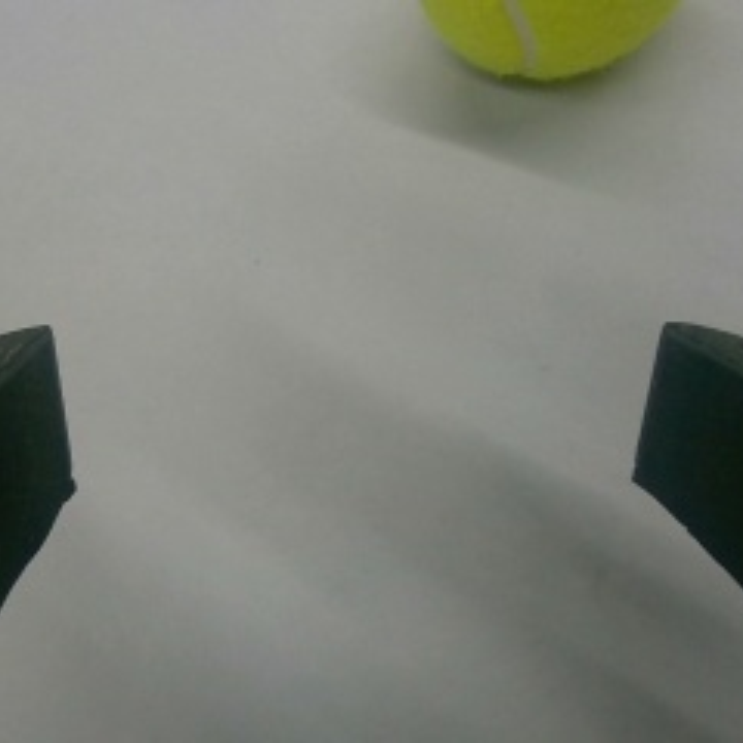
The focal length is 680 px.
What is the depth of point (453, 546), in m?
0.124
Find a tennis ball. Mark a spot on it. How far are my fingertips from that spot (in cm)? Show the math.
Where the fingertips would meet: pixel (358, 410), depth ≈ 11.2 cm
Tennis ball: pixel (540, 38), depth ≈ 14.3 cm
Ahead = object depth - fingertip depth = 14.3 - 11.2 = 3.1 cm
Right of the fingertips ≈ 4.1 cm
Down from the fingertips ≈ -7.8 cm
Straight-line distance = √(ahead² + right² + down²) = √(3.1² + 4.1² + (-7.8)²) = 9.3 cm
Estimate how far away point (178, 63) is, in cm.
20.8
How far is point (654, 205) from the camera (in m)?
0.148
